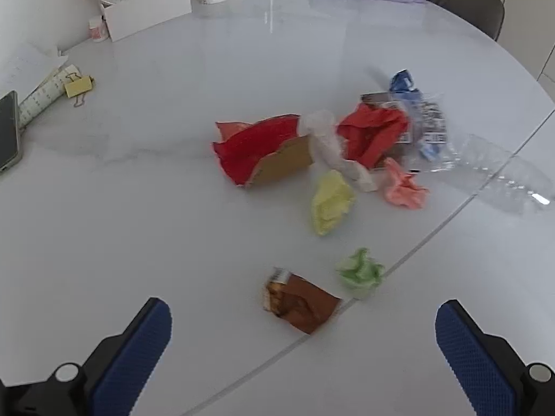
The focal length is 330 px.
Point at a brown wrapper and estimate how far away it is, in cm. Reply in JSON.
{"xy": [292, 298], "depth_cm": 26.8}
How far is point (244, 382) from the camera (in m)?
0.243
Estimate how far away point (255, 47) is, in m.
0.510
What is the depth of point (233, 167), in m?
0.347
